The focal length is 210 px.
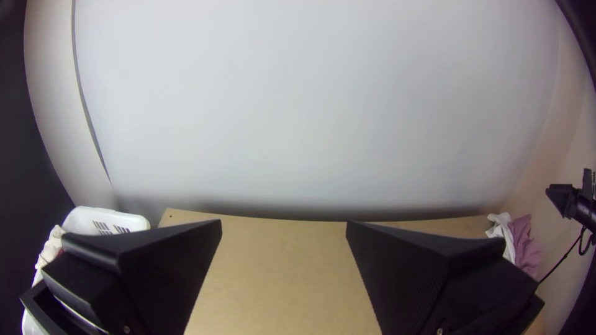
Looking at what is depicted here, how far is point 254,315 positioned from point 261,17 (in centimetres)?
57.6

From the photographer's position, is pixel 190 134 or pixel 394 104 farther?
pixel 190 134

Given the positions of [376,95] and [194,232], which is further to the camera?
[376,95]

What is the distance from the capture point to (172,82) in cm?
44.0

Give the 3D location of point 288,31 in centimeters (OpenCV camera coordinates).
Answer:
(1.3, -28.7, 37.1)

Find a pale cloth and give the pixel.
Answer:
[50, 244]

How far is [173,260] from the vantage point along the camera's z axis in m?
0.063

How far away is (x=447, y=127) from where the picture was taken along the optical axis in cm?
46.2

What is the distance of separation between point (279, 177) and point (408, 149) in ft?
1.213

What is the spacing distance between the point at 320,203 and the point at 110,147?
734mm

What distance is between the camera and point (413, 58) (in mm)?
373

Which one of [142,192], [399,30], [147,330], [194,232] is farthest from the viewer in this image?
[142,192]

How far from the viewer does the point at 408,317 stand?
51mm

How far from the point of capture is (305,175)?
0.581 metres

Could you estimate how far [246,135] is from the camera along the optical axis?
519 millimetres

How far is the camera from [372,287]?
0.260ft

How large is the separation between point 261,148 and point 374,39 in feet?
1.242

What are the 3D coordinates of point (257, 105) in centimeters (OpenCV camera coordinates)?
(-5.7, -15.1, 47.3)

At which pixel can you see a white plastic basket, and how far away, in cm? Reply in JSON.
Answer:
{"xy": [105, 214], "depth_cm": 44.8}
